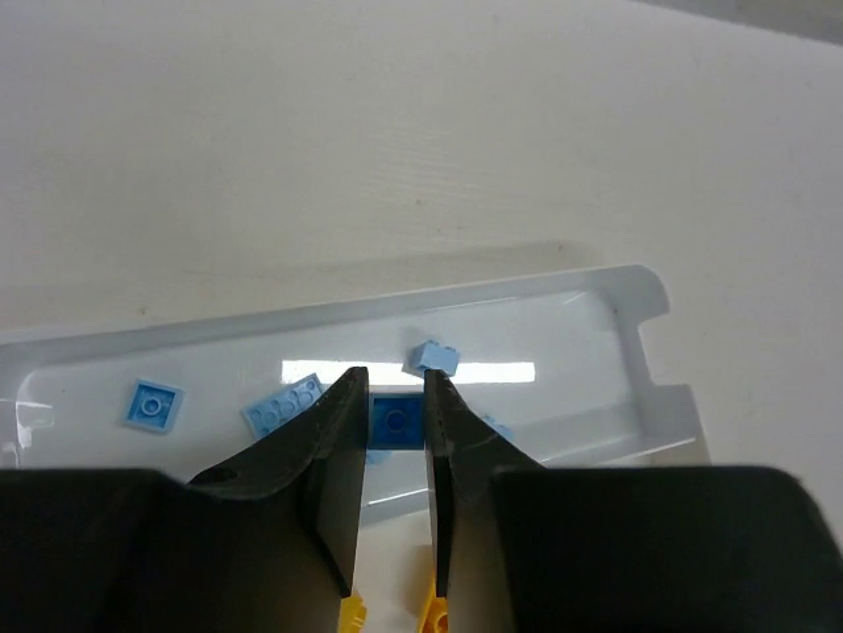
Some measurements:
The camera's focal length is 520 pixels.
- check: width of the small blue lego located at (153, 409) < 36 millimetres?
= yes
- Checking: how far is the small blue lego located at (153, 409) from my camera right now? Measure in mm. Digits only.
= 187
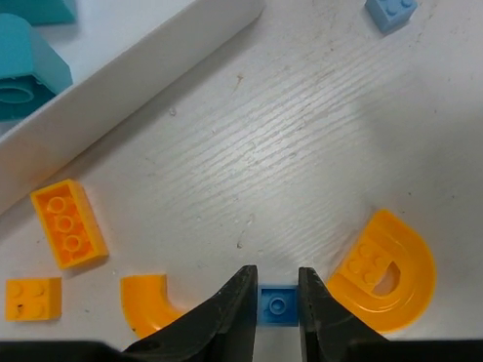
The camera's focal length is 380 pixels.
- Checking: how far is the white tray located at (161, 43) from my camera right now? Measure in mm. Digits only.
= 134
